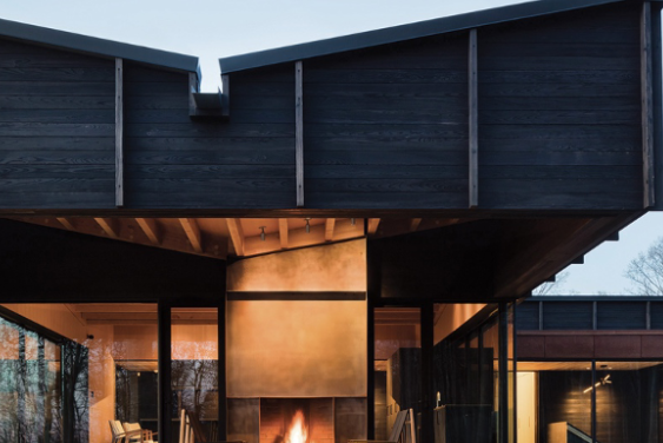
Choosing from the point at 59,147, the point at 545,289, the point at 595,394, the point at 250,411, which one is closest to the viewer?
the point at 59,147

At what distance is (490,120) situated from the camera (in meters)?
9.62

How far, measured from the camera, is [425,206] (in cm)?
944

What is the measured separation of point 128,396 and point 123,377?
0.98ft

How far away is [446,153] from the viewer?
954 cm

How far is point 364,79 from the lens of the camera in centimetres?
960

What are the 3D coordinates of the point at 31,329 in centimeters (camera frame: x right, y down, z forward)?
(-452, 162, 1434)

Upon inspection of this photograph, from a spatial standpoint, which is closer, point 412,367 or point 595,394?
point 412,367

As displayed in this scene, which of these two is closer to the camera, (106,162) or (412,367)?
(106,162)

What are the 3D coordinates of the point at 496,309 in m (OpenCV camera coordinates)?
(2.51, 1.35, 15.09)

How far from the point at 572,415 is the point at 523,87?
13.1m

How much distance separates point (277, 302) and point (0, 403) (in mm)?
4811

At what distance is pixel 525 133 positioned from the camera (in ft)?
31.6

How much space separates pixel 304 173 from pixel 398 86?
127 centimetres

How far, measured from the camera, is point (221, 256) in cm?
1363

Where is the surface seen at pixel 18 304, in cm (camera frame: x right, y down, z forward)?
(-468, 124, 1423)

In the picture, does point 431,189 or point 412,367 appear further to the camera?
point 412,367

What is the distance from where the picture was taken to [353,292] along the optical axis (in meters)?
12.8

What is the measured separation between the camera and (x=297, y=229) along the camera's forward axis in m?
12.6

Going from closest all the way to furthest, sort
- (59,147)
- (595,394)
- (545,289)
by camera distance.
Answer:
(59,147)
(595,394)
(545,289)

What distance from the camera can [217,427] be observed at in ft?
45.3

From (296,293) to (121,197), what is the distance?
4116 millimetres

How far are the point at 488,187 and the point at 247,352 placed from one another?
460cm
